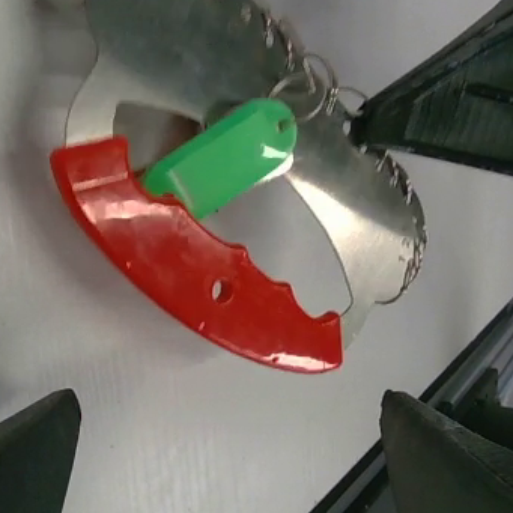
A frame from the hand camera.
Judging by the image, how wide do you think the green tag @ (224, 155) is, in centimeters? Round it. about 2 centimeters
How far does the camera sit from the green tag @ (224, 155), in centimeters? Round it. about 16 centimeters
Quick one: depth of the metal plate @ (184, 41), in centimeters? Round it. about 15 centimeters
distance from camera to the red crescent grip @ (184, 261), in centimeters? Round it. about 16 centimeters
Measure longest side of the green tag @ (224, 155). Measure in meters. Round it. about 0.04 meters
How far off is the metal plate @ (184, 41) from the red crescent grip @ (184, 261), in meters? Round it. about 0.06 meters
